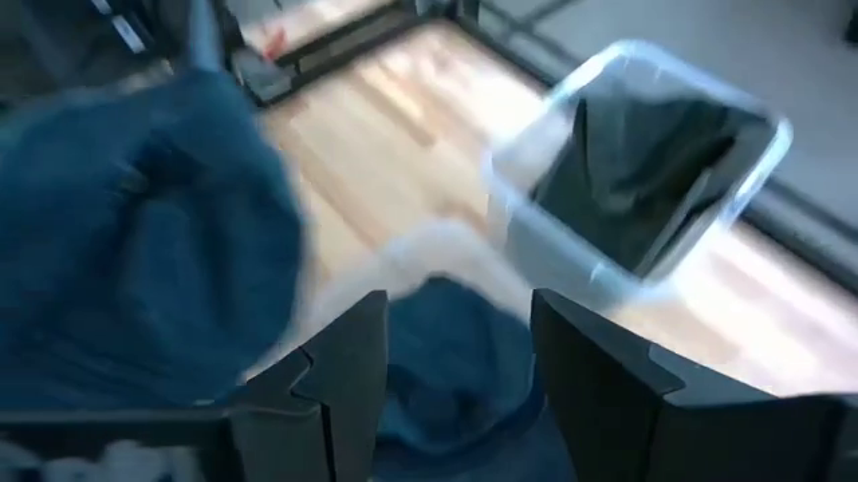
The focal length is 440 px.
Q1. Please estimate how far the fabric seen at 445,435 lies ahead of the gripper tips along its pointing axis. Reply in plain English.
A1. Roughly 7.4 inches ahead of the tips.

Q2. In the camera's picture, would you move the gripper up or down to point at the fabric seen at 445,435? Reply in plain English.
A2. In the picture, down.

